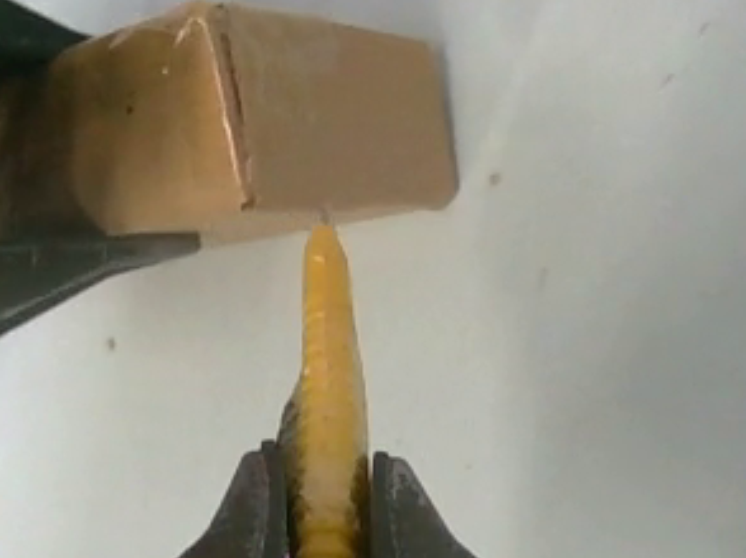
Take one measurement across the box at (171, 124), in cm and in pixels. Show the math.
Actual size ≈ 5.2 cm
Edge pixels: (157, 18), (186, 229)
Apparent size = √((186 - 157)² + (229 - 18)²) = 213 px
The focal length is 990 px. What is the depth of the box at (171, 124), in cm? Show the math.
Distance = focal length × actual size / apparent size = 990 × 5.2 / 213 = 24.2 cm
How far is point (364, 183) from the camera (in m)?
0.275
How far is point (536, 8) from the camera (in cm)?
29.6
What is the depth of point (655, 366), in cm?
26.1
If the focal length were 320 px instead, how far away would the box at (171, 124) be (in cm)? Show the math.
Distance = focal length × actual size / apparent size = 320 × 5.2 / 213 = 7.8 cm
